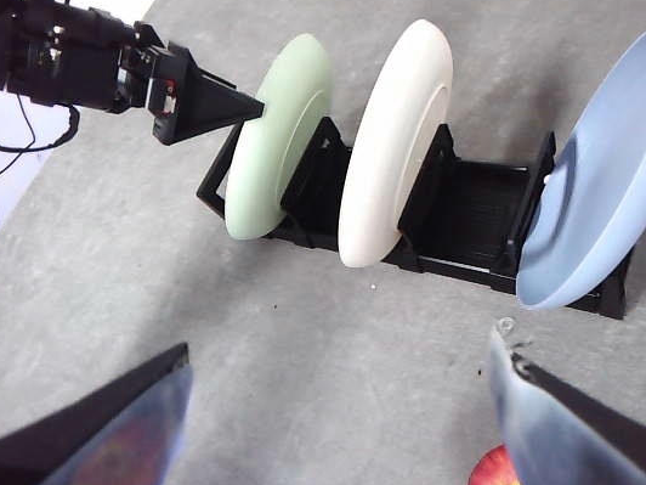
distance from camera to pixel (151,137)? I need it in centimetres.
Approx. 80.6 centimetres.
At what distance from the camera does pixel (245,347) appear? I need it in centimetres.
Approx. 54.6 centimetres.
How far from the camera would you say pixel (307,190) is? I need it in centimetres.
Approx. 54.9 centimetres.
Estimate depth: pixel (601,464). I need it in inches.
Approx. 3.3 inches.
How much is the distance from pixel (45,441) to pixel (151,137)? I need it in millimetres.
Approx. 772 millimetres.
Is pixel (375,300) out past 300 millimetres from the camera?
Yes.
